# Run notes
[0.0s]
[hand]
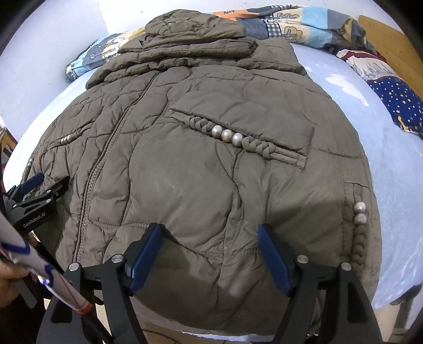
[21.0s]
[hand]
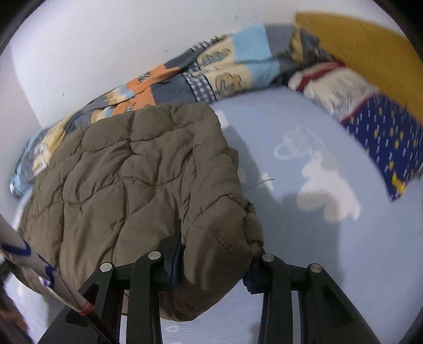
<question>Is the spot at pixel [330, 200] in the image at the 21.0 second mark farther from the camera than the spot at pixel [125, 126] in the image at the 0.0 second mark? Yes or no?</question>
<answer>Yes.</answer>
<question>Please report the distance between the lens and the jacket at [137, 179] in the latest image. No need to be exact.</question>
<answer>Approx. 6 in.</answer>
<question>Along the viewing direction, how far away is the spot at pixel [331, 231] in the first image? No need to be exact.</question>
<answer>Approx. 3 in.</answer>
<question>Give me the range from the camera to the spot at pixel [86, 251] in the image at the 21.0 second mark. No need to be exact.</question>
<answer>Approx. 5 in.</answer>
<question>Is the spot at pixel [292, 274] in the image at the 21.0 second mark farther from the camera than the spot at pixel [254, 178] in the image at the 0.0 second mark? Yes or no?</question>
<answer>No.</answer>
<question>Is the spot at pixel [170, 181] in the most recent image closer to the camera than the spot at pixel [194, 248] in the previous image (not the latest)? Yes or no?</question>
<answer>No.</answer>
